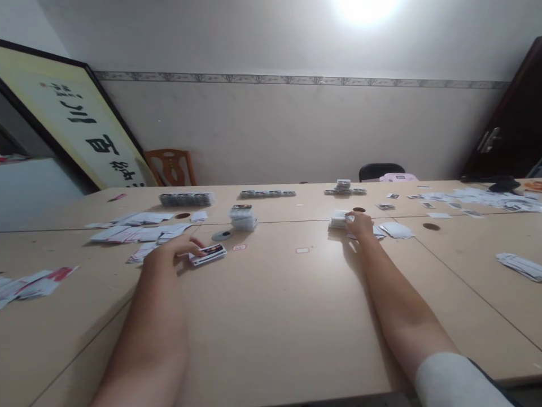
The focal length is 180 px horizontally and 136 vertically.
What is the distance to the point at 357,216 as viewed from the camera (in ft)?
1.54

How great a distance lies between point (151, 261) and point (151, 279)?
0.05 metres

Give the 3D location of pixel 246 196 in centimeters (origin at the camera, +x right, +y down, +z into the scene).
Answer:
(-11.7, -4.7, 95.8)

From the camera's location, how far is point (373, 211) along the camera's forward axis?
67.3cm

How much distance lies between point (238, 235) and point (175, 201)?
0.43 metres

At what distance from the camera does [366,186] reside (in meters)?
0.98

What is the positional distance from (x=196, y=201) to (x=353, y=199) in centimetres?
73.0

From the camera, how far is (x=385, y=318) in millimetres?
253

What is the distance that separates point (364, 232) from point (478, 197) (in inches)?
34.31

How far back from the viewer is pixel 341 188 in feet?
2.88

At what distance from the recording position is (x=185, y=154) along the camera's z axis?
2.23 metres

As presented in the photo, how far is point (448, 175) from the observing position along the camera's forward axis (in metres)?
1.91

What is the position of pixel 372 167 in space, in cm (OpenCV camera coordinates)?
(94.8, -44.8, 151.7)

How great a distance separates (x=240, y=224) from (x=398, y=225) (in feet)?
1.79

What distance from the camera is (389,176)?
4.665 feet

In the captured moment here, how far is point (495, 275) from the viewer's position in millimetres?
318

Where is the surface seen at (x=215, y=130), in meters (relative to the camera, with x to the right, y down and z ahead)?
(-0.599, -1.086, 2.196)

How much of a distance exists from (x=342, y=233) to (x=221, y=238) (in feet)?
1.27
